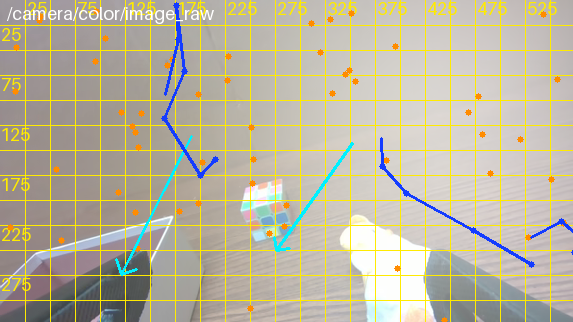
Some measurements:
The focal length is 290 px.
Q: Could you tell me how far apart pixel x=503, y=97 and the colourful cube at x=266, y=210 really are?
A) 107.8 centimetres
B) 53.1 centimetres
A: B)
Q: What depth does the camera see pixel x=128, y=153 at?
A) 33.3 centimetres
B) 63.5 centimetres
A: B)
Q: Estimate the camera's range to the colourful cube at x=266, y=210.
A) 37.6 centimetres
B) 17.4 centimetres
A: A)
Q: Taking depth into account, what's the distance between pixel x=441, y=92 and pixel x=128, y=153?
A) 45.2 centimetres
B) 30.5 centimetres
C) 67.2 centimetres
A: C)
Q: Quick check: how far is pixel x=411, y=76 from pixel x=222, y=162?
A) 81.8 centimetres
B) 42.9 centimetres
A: B)
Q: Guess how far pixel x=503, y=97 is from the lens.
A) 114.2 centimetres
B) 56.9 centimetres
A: B)
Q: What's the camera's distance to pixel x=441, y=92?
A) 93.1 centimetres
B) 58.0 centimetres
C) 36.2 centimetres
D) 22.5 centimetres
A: B)
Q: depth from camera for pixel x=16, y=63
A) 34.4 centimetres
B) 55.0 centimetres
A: B)
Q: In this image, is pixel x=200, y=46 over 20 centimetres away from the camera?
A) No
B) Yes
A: B)
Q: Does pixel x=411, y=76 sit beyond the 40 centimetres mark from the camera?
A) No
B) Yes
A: B)
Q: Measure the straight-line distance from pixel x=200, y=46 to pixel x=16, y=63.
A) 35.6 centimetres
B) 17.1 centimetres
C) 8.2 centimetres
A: A)
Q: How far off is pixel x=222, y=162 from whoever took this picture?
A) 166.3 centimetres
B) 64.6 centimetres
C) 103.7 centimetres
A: B)
